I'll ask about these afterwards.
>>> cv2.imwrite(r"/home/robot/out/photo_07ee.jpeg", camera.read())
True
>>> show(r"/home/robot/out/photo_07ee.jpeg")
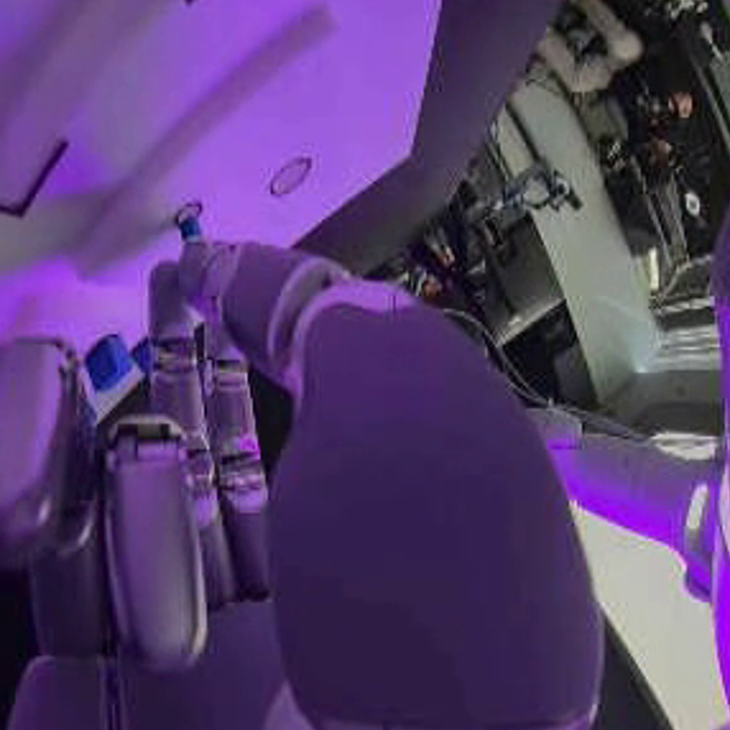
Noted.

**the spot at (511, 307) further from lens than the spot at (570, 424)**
Yes

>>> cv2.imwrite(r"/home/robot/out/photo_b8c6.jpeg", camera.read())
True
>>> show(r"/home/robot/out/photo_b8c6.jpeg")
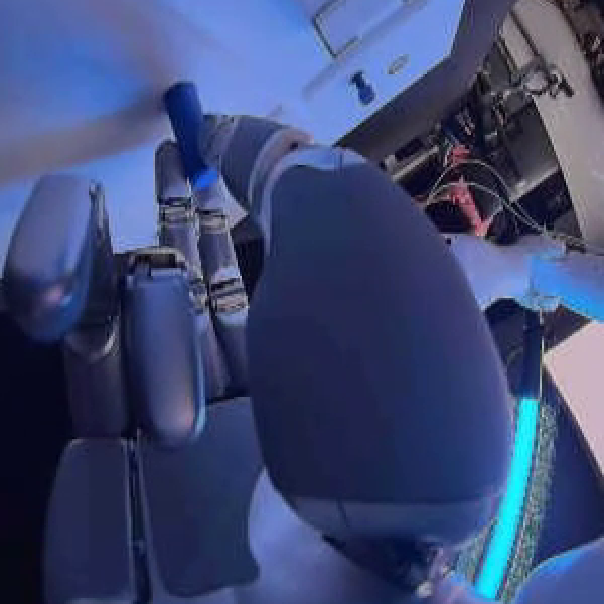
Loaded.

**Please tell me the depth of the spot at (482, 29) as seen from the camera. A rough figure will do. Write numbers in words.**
Nine inches

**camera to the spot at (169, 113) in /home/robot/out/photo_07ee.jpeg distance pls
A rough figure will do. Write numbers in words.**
Three inches

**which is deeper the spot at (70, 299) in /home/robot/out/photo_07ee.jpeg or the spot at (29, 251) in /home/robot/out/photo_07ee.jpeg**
The spot at (70, 299) in /home/robot/out/photo_07ee.jpeg

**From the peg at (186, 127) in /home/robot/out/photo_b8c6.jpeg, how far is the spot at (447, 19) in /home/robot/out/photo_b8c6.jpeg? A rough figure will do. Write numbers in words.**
Ten inches

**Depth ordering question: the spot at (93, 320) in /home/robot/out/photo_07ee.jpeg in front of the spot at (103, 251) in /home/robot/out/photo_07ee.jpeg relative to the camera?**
No

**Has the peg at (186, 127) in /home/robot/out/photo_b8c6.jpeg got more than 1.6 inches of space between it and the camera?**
Yes

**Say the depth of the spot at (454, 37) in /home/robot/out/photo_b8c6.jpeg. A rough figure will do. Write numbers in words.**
Eight inches

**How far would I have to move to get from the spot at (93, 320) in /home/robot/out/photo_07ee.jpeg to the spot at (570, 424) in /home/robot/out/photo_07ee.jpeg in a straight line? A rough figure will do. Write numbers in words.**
Twenty-two inches

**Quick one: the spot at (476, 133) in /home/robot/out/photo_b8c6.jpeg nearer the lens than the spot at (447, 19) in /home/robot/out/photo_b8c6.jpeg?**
No

